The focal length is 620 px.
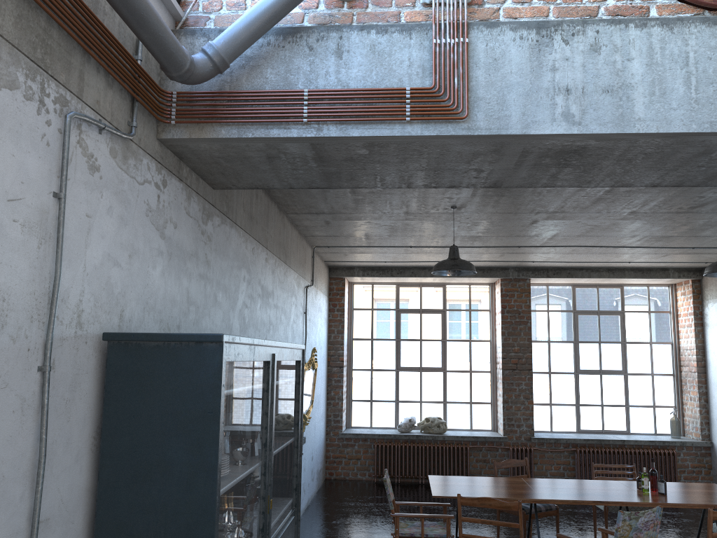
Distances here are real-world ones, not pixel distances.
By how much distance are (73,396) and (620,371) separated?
11279 millimetres

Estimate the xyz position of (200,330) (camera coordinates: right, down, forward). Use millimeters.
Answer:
(-1107, 434, 4353)

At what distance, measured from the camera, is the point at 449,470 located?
11.2 metres

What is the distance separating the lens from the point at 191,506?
2735 millimetres

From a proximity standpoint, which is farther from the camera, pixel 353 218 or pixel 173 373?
pixel 353 218

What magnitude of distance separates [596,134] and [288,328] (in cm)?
502

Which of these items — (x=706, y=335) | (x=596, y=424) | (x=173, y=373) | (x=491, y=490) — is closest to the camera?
(x=173, y=373)

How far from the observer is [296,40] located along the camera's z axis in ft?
11.8

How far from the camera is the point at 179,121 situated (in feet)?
11.6

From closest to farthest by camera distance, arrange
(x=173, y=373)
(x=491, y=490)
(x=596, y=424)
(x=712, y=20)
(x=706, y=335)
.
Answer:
(x=173, y=373), (x=712, y=20), (x=491, y=490), (x=706, y=335), (x=596, y=424)

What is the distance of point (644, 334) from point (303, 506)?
7381 millimetres

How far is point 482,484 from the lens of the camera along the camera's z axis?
6.54 meters

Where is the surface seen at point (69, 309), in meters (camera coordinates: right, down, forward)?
(-1.23, 0.17, 2.65)

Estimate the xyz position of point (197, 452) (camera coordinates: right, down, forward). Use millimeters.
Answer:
(-719, 816, 2767)

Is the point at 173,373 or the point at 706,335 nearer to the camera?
the point at 173,373

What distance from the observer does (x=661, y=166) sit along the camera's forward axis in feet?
12.9

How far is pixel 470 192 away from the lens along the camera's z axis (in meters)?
6.38

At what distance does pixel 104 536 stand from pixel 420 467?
350 inches

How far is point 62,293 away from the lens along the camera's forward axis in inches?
102

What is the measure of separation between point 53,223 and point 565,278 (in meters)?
10.3

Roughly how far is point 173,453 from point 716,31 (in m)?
3.57

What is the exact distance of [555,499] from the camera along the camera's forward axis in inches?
232

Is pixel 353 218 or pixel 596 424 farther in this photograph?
pixel 596 424
